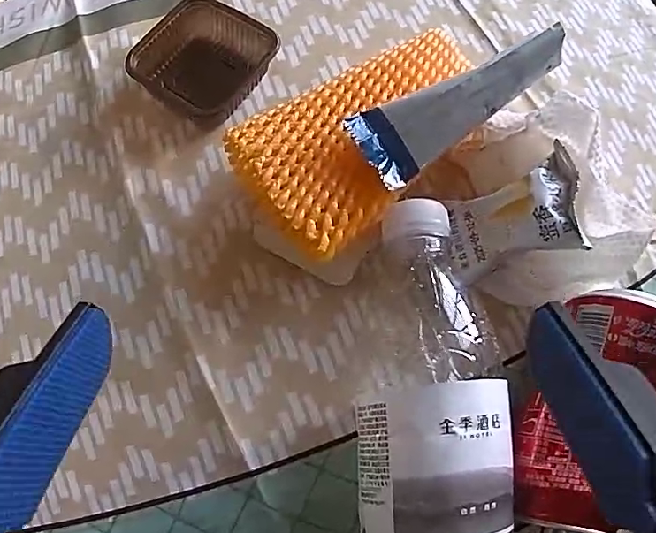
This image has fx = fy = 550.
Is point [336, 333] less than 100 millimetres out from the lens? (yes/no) No
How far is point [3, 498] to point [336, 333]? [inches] Point [3, 498] and point [336, 333] are 7.9 inches apart.
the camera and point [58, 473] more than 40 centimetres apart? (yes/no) No
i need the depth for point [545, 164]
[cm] The estimated depth of point [545, 164] from the camera is 25.0 centimetres.
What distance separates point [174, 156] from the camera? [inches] Along the camera's viewing axis, point [174, 156] is 11.2 inches out.
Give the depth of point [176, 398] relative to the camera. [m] Point [176, 398] appears at a camera distance of 0.250 metres.
